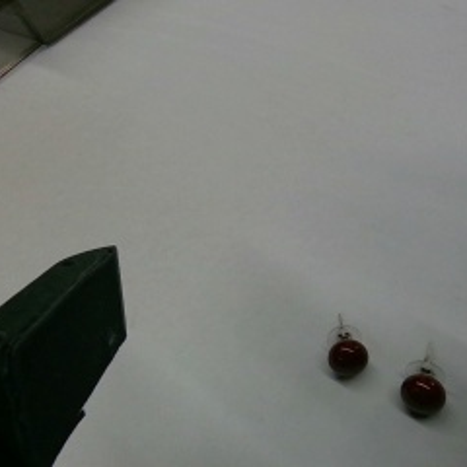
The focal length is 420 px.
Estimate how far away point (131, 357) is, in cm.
14.2
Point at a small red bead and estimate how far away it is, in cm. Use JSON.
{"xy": [349, 353], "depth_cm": 12.1}
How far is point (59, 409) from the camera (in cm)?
6.6
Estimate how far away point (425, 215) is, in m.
0.152
